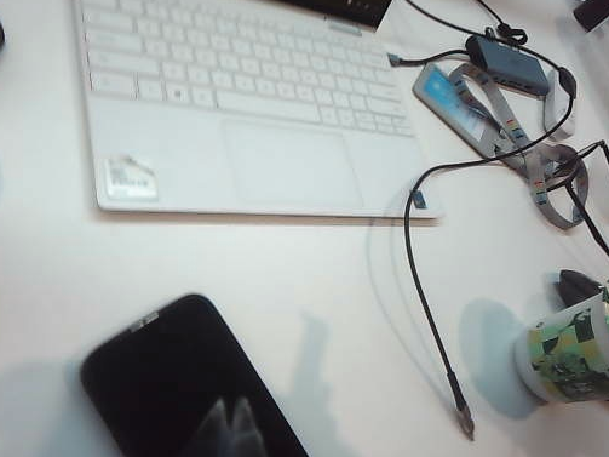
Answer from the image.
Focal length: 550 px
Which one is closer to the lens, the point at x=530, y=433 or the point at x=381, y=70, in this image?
The point at x=530, y=433
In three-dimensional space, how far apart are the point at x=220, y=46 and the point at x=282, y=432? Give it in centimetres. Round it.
~28 cm
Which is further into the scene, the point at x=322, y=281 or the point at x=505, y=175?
The point at x=505, y=175
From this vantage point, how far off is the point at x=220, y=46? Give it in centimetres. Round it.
~42 cm
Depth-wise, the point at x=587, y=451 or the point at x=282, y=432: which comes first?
The point at x=282, y=432
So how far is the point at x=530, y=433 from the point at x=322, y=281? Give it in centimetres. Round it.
~21 cm
